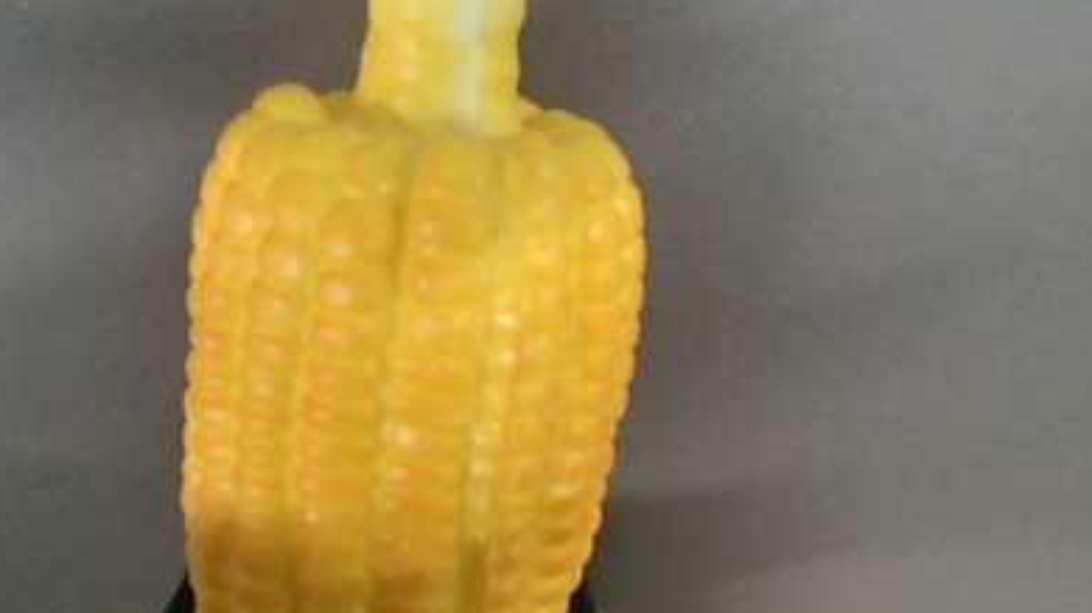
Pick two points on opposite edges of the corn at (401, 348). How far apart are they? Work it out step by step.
Actual size ≈ 4.8 cm
Edges: (193, 342), (632, 355)
Apparent size = √((632 - 193)² + (355 - 342)²) = 439 px
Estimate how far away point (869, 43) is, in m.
0.139
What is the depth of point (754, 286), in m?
0.149
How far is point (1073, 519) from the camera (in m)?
0.159
